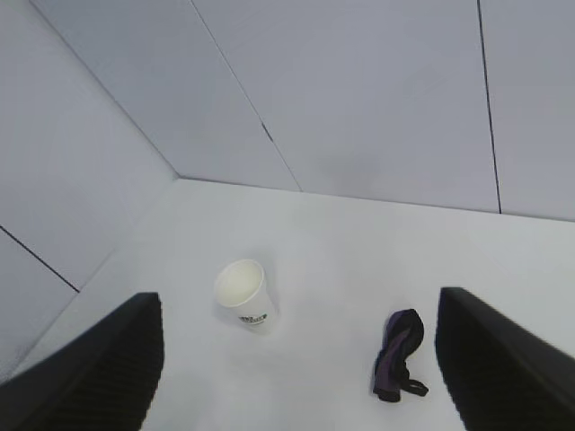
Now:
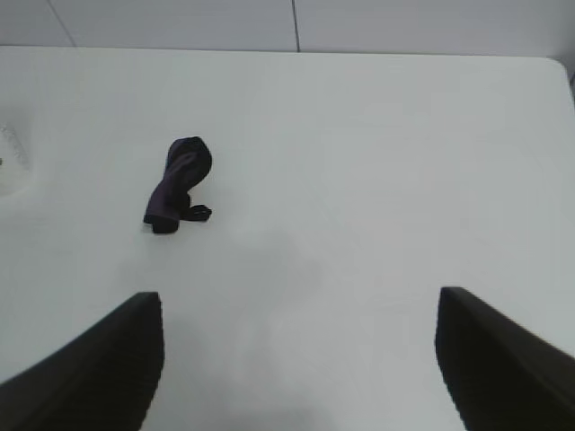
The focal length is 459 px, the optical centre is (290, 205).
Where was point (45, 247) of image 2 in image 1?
[297, 395]
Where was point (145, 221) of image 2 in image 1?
[374, 391]
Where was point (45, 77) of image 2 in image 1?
[284, 220]
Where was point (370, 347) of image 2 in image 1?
out of view
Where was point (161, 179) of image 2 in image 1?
[381, 347]
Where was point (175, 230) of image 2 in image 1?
[398, 400]
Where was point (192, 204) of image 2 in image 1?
[410, 377]
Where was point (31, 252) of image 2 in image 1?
[288, 398]
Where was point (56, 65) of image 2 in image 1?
[291, 208]
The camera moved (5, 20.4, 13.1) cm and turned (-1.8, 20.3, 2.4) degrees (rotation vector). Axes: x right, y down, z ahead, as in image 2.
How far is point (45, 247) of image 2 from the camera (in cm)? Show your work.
Same point in image 1: (297, 395)
Lens distortion: small
Corrected for the turn = (297, 395) rotated by (1.8, -20.3, -2.4) degrees = (137, 391)
Shift in y = 391 - 247 = 144 px
Pixels from centre = 391 - 205 = 186 px
Depth = (focal length · move down - pixels from centre · move ahead) / shift = (459 · 20.4 - 186 · 13.1) / 144 = (9363.6 - 2436.6) / 144 = 6927 / 144 = 48.1 cm
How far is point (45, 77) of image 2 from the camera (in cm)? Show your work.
Same point in image 1: (284, 220)
Lens distortion: small
Corrected for the turn = (284, 220) rotated by (1.8, -20.3, -2.4) degrees = (114, 210)
Shift in y = 210 - 77 = 133 px
Pixels from centre = 210 - 205 = 5 px
Depth = (focal length · move down - pixels from centre · move ahead) / shift = (459 · 20.4 - 5 · 13.1) / 133 = (9363.6 - 65.5) / 133 = 9298.1 / 133 = 69.9 cm
